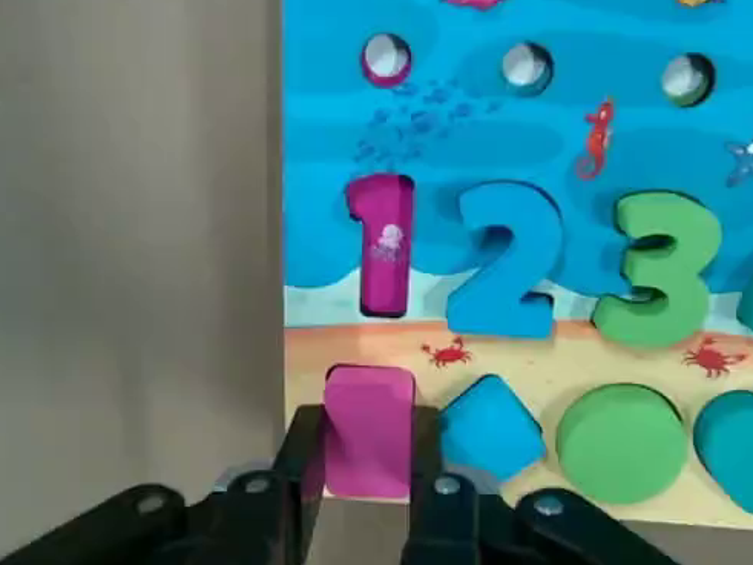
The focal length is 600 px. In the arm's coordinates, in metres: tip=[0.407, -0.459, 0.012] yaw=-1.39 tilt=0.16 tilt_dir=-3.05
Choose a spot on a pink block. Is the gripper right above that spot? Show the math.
Pink block: at (368, 430)
Where the gripper would land: (369, 438)
Error right in the picture ≈ 0.001 m
Error up in the picture ≈ 0.010 m
Picture right, in the arm's axes = (cos(yaw), sin(yaw)) = (cos(-1.39), sin(-1.39)) = (0.180, -0.984)
Picture up, in the arm's axes = (-sin(yaw), cos(yaw)) = (0.984, 0.180)
Move = error right × picture right + error up × picture up = 0.001 × (0.180, -0.984) + 0.010 × (0.984, 0.180) = (0.010, 0.001) m
New position = tip + move = (0.407, -0.459) + (0.010, 0.001) = (0.417, -0.458) m
Length of the move = √(0.010² + 0.001²) = 0.010 m
Lined up (within 0.02 m)? 0.010 < 0.02, so yes
